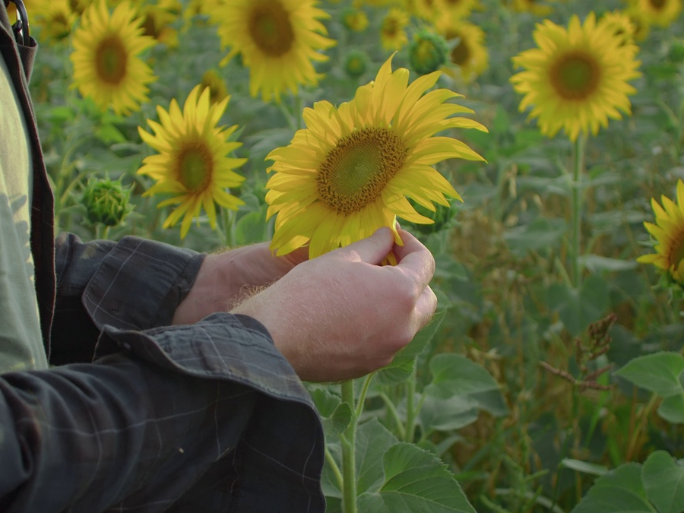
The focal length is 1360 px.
[INFO] d(the green leaf at column 422, row 488, the sunflower center disc at column 360, row 169): 276 mm
[INFO] object length the sunflower center disc at column 360, row 169: 72 mm
